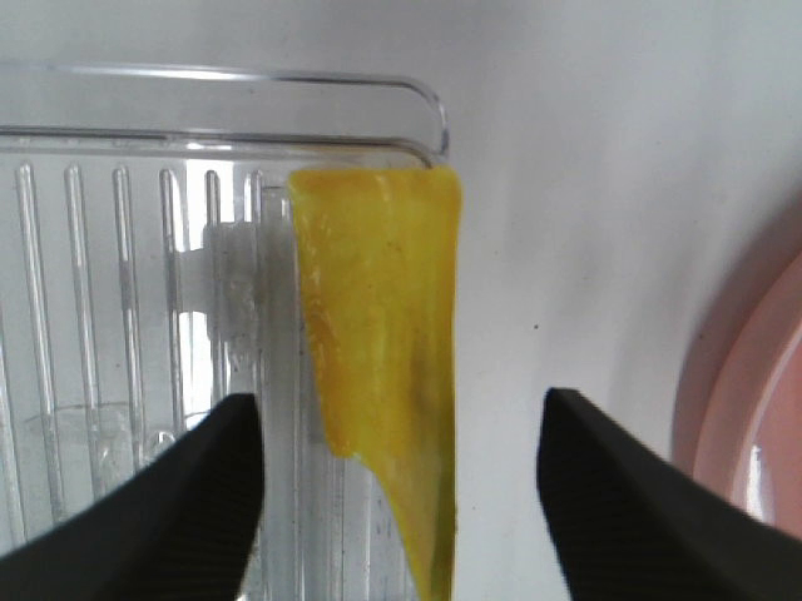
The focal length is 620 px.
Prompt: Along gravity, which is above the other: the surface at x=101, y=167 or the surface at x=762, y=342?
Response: the surface at x=762, y=342

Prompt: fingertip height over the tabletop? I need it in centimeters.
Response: approx. 5.7 cm

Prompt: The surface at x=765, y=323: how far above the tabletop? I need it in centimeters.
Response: approx. 1.9 cm

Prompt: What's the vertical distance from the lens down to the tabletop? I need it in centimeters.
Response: approx. 16.6 cm

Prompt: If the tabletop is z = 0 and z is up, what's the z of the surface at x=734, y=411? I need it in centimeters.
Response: approx. 2.5 cm

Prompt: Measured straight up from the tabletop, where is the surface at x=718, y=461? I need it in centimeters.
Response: approx. 2.1 cm

